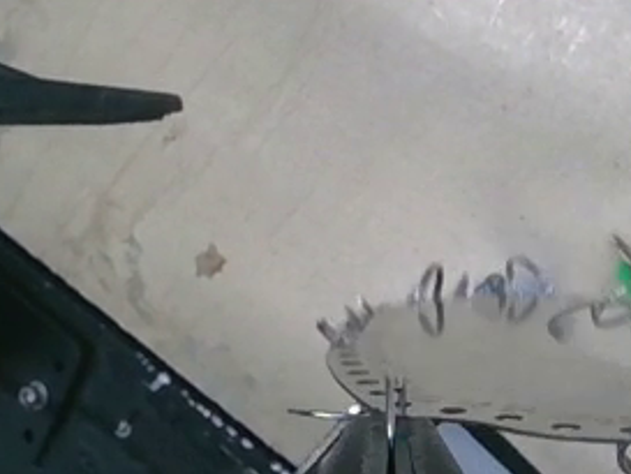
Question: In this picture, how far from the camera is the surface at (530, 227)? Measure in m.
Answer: Maybe 0.371 m.

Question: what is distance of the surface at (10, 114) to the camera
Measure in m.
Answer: Around 0.152 m.

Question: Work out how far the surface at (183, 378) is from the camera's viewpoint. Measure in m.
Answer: 0.459 m.

